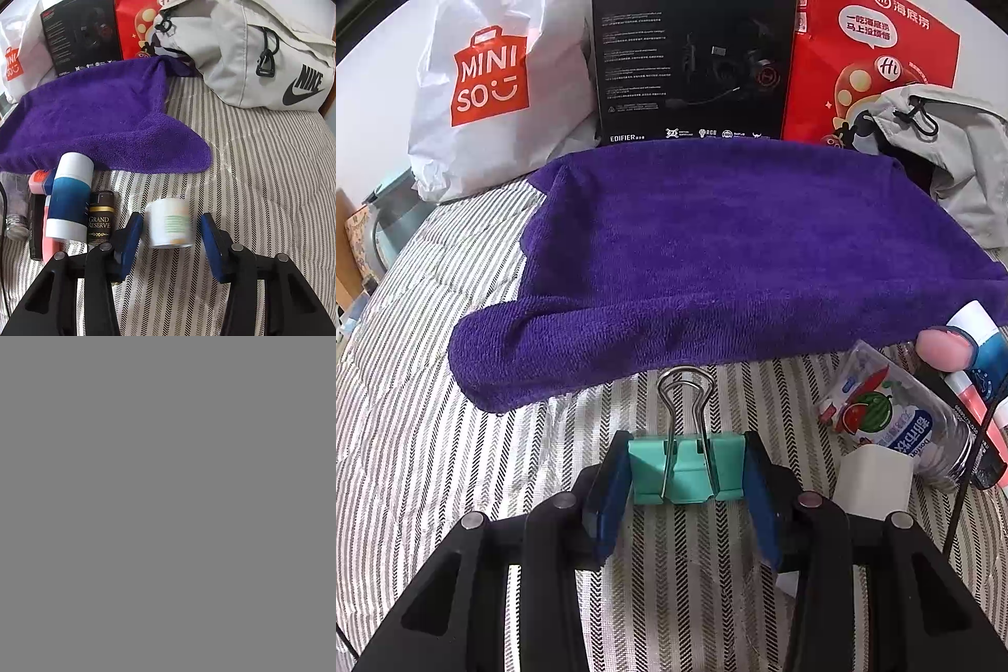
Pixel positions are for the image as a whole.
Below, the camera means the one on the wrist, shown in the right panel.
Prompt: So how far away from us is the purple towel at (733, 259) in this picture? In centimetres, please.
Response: about 18.6 cm

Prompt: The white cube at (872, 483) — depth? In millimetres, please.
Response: about 84 mm

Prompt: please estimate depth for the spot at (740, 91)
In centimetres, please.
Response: about 26.7 cm

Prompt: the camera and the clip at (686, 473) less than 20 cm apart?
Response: yes

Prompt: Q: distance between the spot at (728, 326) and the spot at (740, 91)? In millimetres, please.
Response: about 307 mm

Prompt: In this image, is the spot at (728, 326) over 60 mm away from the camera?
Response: yes

